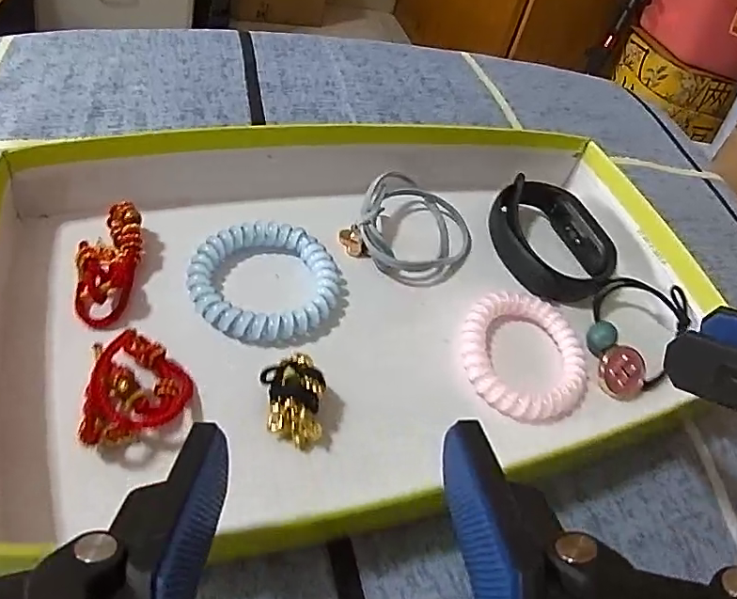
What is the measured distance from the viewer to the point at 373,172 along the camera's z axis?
0.817 ft

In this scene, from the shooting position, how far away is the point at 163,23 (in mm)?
1184

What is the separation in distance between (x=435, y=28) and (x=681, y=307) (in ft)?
4.430

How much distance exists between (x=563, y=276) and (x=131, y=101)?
0.737ft

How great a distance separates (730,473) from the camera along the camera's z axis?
201mm

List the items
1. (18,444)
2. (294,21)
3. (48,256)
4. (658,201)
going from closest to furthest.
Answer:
(18,444)
(48,256)
(658,201)
(294,21)

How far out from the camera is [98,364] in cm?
15.6

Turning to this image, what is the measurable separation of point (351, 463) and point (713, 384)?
0.113 metres

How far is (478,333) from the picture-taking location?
20.6 centimetres

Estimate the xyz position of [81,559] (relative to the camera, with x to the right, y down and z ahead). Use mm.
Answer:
(-41, 38, 70)

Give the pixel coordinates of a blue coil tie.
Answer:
[264,282]

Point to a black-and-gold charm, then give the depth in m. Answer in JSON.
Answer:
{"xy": [300, 400], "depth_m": 0.166}

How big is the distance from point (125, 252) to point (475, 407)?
0.438 ft

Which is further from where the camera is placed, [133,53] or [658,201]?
[658,201]

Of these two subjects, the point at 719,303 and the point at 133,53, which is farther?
the point at 133,53

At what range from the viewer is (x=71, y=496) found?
14.0cm

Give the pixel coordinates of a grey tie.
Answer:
(417, 226)

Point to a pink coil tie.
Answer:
(523,357)

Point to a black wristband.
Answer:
(549,240)

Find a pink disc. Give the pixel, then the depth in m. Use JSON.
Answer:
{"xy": [624, 371], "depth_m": 0.208}

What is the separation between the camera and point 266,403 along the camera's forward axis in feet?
0.576

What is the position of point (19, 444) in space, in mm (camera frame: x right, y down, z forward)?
(-102, 43, 144)

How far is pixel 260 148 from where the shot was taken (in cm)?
22.4
